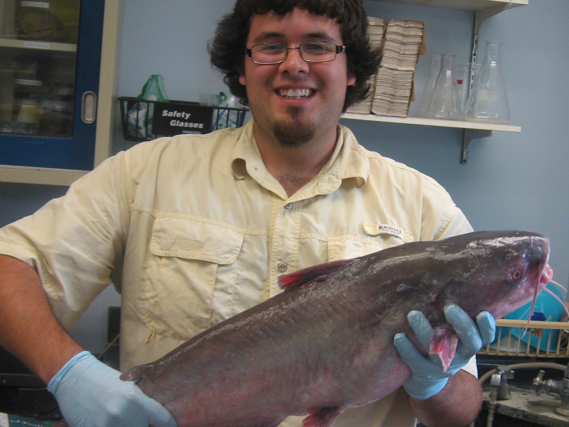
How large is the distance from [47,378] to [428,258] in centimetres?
73

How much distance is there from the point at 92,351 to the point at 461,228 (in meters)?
1.79

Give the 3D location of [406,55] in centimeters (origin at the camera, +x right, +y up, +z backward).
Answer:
(48, 62, -260)

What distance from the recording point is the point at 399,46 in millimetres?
2600

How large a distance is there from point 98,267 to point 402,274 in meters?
0.71

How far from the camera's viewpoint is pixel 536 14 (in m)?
2.93

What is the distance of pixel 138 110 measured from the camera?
8.51ft

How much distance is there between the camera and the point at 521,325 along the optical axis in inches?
96.1

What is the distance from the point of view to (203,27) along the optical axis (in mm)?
2794

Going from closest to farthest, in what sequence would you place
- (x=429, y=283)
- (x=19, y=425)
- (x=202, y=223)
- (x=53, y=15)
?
1. (x=429, y=283)
2. (x=202, y=223)
3. (x=19, y=425)
4. (x=53, y=15)

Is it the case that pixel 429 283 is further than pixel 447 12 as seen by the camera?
No

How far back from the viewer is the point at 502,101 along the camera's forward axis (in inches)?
106

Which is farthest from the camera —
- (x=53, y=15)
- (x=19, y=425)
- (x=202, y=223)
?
(x=53, y=15)

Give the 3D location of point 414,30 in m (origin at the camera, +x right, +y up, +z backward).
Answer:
(0.51, 0.72, -2.60)

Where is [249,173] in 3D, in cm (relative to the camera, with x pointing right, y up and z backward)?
(-8, 9, -152)

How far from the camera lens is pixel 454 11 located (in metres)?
2.89

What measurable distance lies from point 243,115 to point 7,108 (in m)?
0.91

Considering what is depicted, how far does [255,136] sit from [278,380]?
0.67 m

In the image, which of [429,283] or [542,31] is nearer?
[429,283]

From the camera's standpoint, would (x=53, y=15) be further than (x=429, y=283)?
Yes

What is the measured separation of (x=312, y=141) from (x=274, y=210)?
18cm

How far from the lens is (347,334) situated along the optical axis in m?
1.12

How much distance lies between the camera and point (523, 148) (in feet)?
9.71
